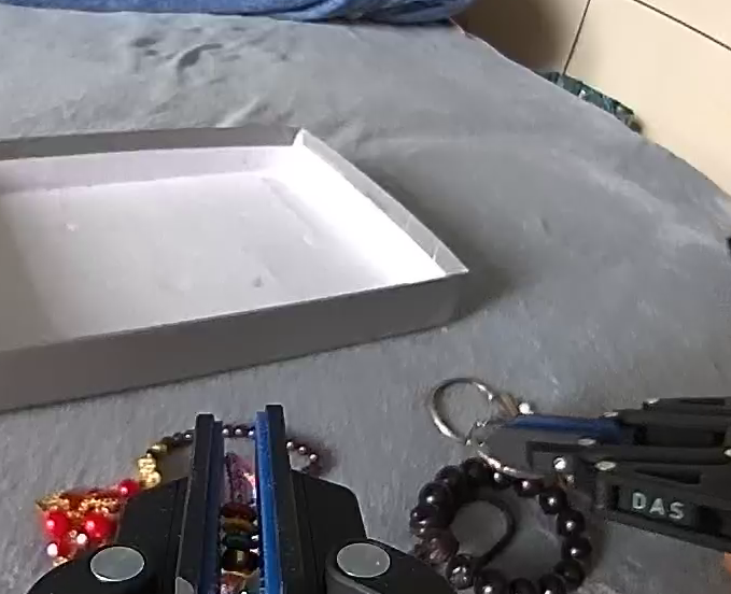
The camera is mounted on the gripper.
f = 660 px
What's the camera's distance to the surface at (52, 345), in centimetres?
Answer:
23.0 cm
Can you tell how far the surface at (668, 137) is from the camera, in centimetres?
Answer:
142.7 cm
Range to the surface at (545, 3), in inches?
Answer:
64.7 in
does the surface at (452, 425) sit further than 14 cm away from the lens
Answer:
Yes
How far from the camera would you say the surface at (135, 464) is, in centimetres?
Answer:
24.6 cm
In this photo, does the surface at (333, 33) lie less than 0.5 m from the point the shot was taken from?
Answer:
No
